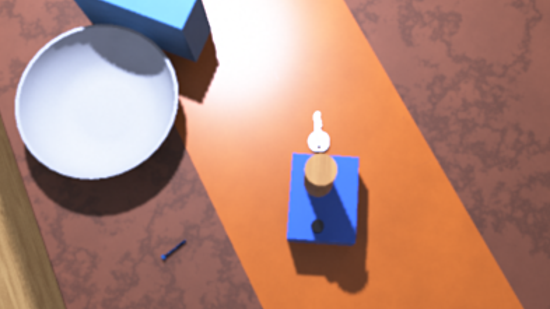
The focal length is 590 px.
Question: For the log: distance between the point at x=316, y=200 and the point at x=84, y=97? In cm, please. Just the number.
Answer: 26.1

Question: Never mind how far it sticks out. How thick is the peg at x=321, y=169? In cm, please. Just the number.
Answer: 2.7

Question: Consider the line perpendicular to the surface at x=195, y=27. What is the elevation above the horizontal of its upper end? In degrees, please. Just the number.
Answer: 0

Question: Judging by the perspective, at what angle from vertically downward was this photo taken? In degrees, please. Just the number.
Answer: 13

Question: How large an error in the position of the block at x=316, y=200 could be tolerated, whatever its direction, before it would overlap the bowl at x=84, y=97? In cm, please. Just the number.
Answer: 11.6

